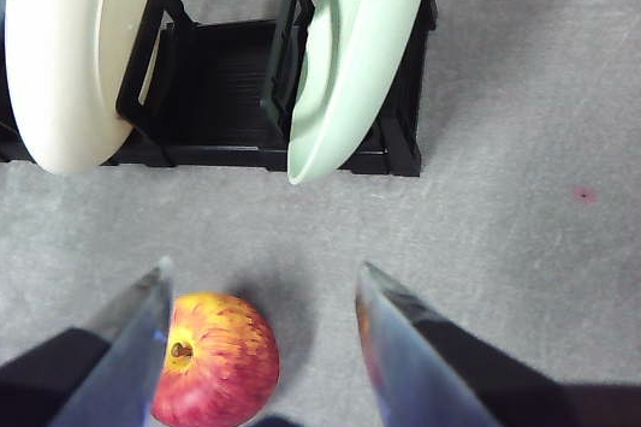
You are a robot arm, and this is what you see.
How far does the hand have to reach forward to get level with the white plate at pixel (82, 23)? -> 6.5 inches
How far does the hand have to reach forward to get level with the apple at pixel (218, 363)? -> 3.9 inches
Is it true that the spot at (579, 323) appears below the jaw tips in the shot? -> yes
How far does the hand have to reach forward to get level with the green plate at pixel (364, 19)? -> 3.4 inches
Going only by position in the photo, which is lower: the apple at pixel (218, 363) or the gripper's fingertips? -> the apple at pixel (218, 363)
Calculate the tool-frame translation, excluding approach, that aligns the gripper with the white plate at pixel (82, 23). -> 3.6 inches left, 1.7 inches up
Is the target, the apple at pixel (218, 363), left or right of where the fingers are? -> left
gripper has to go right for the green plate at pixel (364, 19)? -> yes
